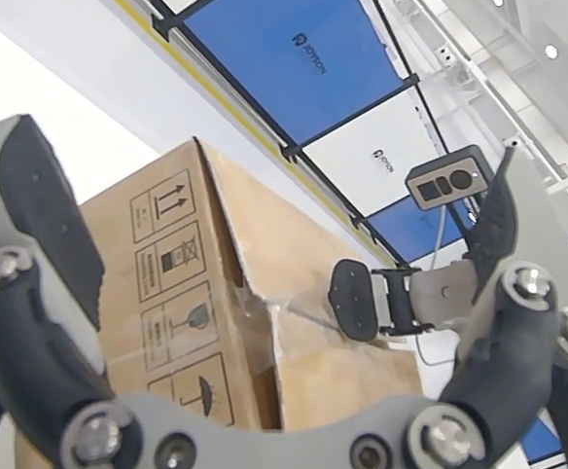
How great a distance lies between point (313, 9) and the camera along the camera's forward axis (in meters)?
2.56

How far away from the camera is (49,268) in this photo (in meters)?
0.09

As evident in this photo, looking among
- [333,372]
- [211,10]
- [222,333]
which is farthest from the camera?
[211,10]

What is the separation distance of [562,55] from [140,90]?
254.63 inches

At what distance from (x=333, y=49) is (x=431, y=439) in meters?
3.04

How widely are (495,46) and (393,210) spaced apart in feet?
13.43

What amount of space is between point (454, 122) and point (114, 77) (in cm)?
580.6

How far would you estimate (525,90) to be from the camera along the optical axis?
656.6cm

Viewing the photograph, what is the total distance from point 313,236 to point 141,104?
175.5 centimetres

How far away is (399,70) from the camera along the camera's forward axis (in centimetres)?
311.4

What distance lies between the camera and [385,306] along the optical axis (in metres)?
0.37

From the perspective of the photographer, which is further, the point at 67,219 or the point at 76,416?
the point at 67,219

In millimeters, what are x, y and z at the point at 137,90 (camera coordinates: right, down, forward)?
(-652, -634, 1980)

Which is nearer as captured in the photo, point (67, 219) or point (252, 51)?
point (67, 219)

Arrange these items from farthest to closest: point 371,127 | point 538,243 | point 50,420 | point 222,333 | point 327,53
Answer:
point 371,127 → point 327,53 → point 222,333 → point 538,243 → point 50,420

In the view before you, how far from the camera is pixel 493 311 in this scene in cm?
8.3

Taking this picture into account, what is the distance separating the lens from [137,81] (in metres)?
2.00

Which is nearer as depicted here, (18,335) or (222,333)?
(18,335)

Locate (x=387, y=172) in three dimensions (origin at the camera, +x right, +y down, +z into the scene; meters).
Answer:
(0.908, -0.534, 4.058)

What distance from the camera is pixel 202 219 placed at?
10.96 inches

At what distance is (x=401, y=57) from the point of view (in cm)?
303.8

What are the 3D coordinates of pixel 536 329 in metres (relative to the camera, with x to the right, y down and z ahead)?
(0.040, 0.015, 0.078)

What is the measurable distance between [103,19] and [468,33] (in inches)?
249.66
